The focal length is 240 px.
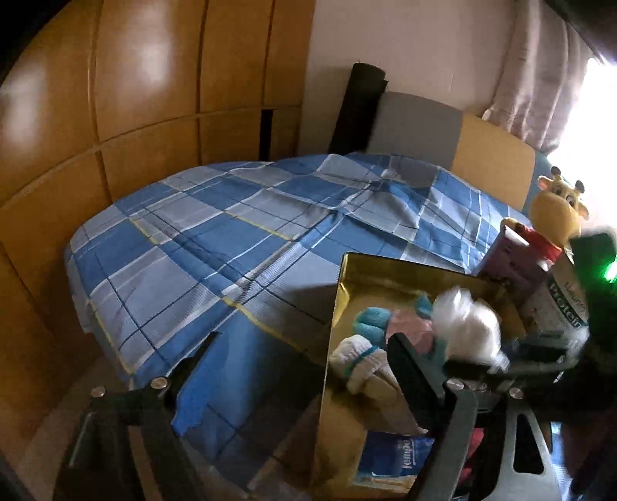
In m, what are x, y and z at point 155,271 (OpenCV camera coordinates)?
(-0.227, 0.004, 0.304)

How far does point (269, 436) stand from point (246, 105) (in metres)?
1.097

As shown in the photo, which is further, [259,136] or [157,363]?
[259,136]

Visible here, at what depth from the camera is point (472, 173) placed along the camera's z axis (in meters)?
0.739

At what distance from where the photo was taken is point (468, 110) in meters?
0.753

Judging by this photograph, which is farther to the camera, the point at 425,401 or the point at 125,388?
the point at 125,388

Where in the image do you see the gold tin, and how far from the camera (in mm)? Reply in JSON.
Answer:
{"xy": [370, 277], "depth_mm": 322}

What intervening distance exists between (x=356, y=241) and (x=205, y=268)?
9.91 inches

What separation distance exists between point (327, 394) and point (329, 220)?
0.318m

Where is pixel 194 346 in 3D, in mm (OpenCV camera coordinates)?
(-120, 84, 226)

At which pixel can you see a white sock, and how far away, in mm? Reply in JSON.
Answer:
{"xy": [359, 360], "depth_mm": 195}

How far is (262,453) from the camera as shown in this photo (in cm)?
15.9

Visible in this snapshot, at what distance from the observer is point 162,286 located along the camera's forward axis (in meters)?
0.286

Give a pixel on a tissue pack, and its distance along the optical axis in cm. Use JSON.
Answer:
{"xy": [397, 454], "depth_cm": 13.8}

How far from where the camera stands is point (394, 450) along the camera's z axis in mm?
142

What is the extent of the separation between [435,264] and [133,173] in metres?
0.829

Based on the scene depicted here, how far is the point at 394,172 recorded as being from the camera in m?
0.699

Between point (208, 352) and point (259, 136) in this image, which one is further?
point (259, 136)

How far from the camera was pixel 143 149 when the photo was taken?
533 mm

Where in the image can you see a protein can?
(565, 311)

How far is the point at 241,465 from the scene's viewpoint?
0.482 feet

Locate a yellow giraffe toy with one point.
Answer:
(555,210)
